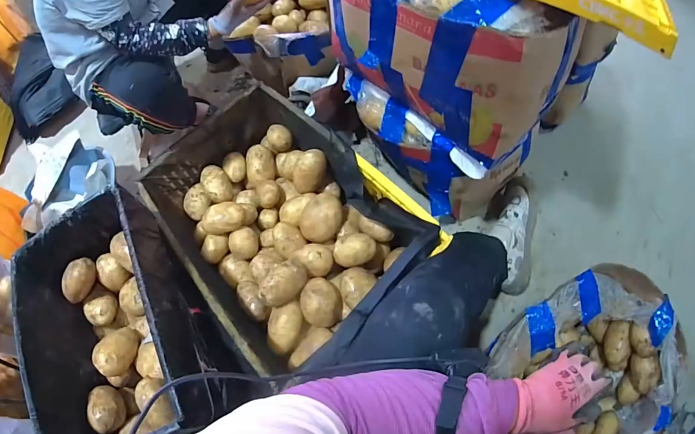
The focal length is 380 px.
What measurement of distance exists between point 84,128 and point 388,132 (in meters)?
1.29

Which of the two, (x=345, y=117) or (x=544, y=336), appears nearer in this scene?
(x=544, y=336)

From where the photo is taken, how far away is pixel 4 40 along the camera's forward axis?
3.936 ft

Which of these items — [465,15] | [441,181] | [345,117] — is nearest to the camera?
[465,15]

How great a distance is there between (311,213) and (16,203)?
913 millimetres

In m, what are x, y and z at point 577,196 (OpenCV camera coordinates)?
(0.642, -0.047, 0.891)

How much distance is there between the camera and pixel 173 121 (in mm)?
736

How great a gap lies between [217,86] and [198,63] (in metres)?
0.18

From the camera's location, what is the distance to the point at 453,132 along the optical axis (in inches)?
24.28

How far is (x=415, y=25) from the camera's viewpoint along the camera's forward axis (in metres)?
0.45

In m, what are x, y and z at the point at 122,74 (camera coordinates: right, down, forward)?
(-0.470, -0.308, 0.653)

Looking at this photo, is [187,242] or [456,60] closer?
[456,60]

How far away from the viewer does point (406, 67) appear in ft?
1.78

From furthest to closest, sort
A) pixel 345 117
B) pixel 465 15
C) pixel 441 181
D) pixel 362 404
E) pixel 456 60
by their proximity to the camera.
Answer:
pixel 345 117
pixel 441 181
pixel 456 60
pixel 465 15
pixel 362 404

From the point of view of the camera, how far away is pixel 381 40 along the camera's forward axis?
21.14 inches

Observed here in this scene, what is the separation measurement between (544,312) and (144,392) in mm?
683

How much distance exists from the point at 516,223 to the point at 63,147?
120.3 centimetres

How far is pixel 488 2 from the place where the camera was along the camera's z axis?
41.4cm

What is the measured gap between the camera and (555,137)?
951 mm

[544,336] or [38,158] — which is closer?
[544,336]

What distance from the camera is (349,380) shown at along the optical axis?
368 millimetres

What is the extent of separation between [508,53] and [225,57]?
1.10 m

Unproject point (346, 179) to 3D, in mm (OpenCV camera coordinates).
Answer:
(-1, -75, 755)
